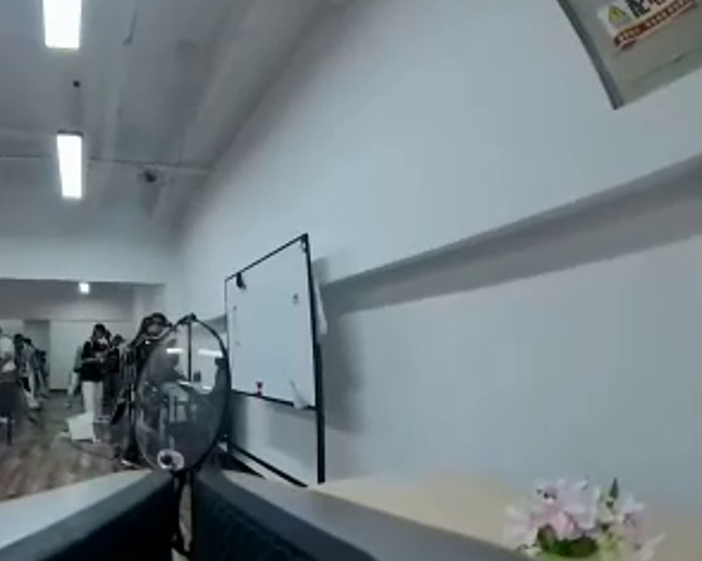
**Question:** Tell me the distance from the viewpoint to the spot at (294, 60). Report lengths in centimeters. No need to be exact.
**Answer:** 238 centimetres from the camera.

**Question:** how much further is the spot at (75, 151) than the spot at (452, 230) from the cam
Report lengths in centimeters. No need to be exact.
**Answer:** 88 centimetres.

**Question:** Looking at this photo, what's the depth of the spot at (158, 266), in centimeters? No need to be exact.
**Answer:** About 459 centimetres.

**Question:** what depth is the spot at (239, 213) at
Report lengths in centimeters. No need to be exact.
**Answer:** It's 305 centimetres away.

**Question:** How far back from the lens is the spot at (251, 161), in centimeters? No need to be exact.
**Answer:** Estimated at 290 centimetres.

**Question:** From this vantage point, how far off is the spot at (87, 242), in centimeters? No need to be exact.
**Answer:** That's 398 centimetres.

